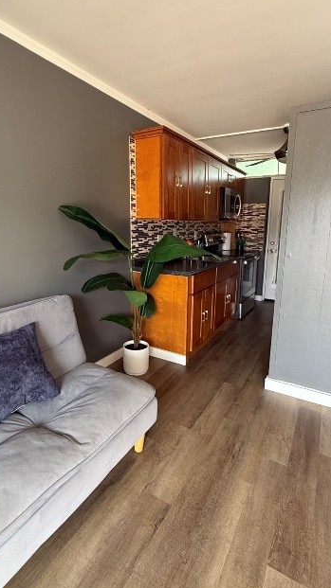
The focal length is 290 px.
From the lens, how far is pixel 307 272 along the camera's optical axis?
7.43 ft

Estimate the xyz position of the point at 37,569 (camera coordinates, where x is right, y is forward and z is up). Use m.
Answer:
(-0.53, 1.23, -1.14)

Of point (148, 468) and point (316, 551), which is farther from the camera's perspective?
point (148, 468)

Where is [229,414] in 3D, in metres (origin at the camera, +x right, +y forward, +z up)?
(0.49, 2.24, -0.92)

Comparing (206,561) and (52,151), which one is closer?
(206,561)

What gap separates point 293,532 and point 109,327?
202cm

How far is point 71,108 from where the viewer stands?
2.11 metres

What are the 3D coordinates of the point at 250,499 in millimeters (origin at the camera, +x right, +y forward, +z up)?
(448, 1558, -1079)

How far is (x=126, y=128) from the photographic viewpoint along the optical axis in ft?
8.75

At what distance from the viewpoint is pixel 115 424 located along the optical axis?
146 cm

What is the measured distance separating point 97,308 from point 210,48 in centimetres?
213

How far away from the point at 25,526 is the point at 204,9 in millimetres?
2483

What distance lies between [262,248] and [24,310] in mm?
4596

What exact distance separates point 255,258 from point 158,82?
3.02m

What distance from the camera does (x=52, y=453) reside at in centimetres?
124

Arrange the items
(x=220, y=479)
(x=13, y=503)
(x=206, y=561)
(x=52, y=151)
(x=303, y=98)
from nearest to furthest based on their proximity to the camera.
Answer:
1. (x=13, y=503)
2. (x=206, y=561)
3. (x=220, y=479)
4. (x=52, y=151)
5. (x=303, y=98)

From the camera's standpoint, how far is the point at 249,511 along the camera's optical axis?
1.49 m

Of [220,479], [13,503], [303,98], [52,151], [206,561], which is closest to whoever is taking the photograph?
[13,503]

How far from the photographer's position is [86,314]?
100 inches

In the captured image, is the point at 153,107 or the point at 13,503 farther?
the point at 153,107

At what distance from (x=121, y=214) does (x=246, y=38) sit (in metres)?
1.62

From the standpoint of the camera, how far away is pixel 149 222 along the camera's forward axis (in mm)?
3190

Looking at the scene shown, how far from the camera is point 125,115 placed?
2.63 m
